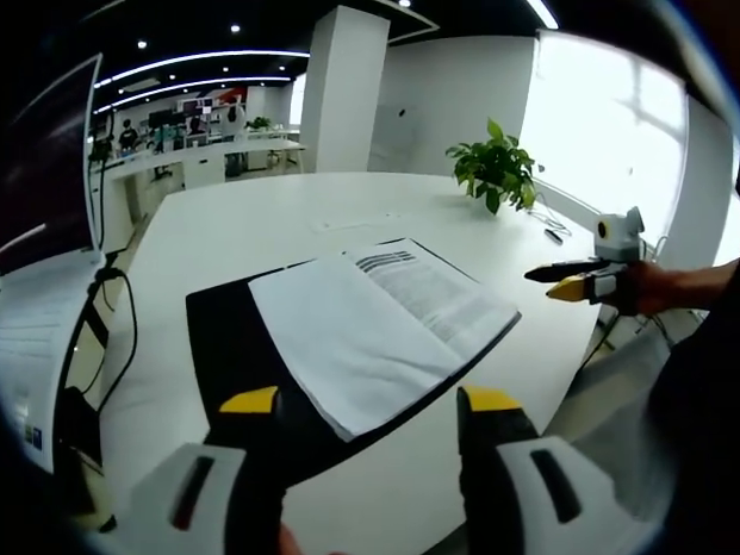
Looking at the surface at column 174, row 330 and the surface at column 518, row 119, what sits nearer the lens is the surface at column 174, row 330.
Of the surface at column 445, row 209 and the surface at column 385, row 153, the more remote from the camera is the surface at column 385, row 153.
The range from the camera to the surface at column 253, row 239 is 50 centimetres.
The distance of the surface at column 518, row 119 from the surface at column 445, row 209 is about 208 centimetres.
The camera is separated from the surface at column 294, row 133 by 450 centimetres.
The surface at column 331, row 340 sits 31 centimetres from the camera.
